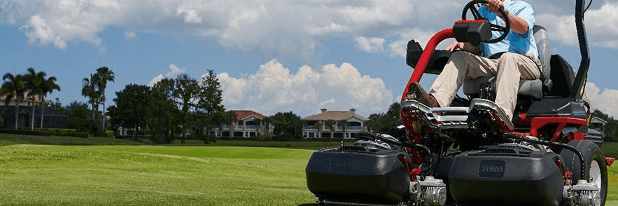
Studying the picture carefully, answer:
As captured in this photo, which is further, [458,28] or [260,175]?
[260,175]

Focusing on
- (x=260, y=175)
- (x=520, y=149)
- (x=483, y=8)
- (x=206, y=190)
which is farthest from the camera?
(x=260, y=175)

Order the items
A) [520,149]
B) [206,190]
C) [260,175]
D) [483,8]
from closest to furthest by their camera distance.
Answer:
[520,149]
[483,8]
[206,190]
[260,175]

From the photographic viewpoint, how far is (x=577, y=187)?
26.4ft

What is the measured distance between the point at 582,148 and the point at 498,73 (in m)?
1.12

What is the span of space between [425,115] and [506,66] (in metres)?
0.96

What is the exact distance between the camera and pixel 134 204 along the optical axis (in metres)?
9.33

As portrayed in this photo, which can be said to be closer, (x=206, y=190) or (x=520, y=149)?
(x=520, y=149)

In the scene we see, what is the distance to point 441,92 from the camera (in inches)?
334

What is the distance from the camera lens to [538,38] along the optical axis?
933cm

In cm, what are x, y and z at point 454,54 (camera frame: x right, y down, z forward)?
(147, -49, 877)

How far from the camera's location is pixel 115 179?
16.1 m

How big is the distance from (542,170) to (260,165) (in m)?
25.9

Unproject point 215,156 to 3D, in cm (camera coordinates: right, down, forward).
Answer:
(-492, 281, 4519)

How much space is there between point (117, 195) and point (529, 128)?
5.13m

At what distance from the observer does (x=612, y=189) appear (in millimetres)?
24243

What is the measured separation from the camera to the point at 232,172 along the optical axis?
2454cm

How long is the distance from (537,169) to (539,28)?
8.14 feet

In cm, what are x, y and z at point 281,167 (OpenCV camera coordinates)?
(-102, 241, 3219)

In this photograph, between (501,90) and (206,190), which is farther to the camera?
(206,190)

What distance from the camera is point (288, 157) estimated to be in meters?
45.9

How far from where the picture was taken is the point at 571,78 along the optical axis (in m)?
9.30

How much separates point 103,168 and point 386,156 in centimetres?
1387
